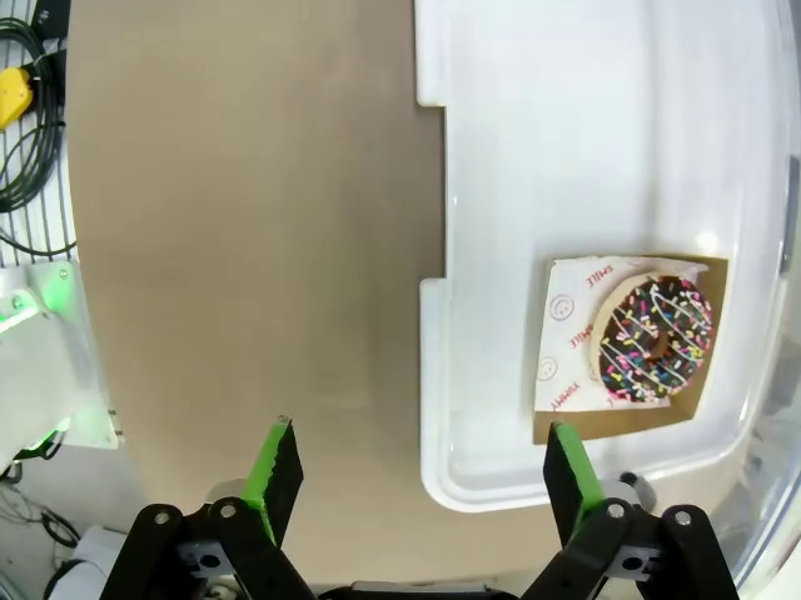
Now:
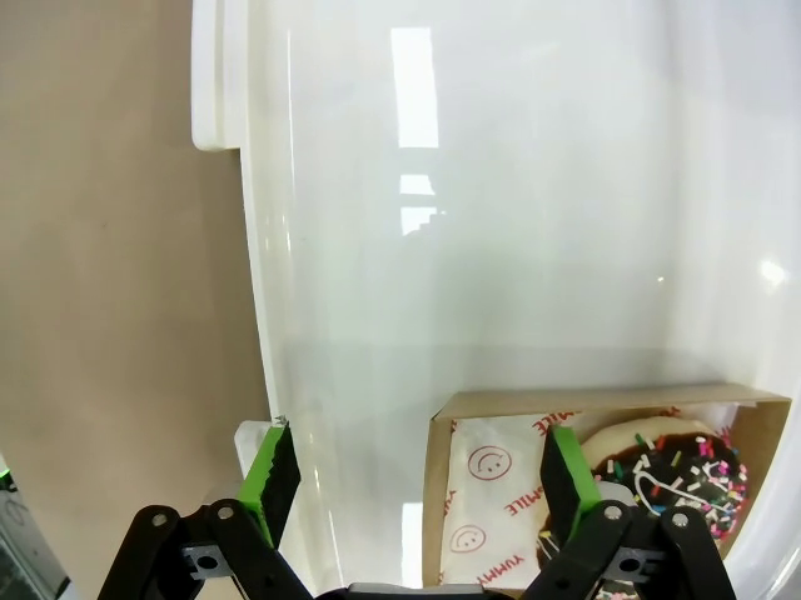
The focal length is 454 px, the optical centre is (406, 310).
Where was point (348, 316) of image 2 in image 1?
[486, 211]
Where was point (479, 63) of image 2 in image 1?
[559, 75]
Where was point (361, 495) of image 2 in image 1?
[481, 339]
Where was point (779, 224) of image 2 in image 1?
[710, 167]
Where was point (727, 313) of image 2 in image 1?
[685, 215]
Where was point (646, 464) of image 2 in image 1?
[656, 288]
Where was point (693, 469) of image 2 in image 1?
[681, 293]
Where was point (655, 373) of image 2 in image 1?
[648, 249]
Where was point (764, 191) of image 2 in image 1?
[701, 148]
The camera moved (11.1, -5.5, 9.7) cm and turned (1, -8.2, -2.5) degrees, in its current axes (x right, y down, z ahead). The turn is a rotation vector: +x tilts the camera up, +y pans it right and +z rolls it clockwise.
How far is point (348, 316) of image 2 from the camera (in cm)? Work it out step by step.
Same point in image 1: (486, 211)
Lens distortion: small
With the camera's turn undone = (486, 211) rotated by (-1, 8.2, 2.5) degrees = (559, 221)
Parallax in x = 559 - 348 = 211 px
Pixels from centre = 559 - 406 = 153 px
Depth = (focal length * move right - pixels from centre * move ahead) / parallax = (454 * 11.1 - 153 * 9.7) / 211 = (5039.4 - 1484.1) / 211 = 3555.3 / 211 = 16.8 cm
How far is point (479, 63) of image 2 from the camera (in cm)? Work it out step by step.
Same point in image 1: (559, 75)
Lens distortion: too large to triangulate
Depth ~ 13.4 cm
